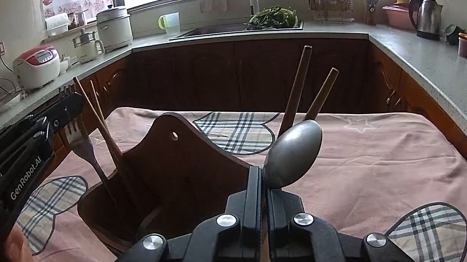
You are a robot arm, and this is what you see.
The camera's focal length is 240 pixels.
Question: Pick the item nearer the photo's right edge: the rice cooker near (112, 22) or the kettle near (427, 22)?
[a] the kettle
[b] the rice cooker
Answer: a

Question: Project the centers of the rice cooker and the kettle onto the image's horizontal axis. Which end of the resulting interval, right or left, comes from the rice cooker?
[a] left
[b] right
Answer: a

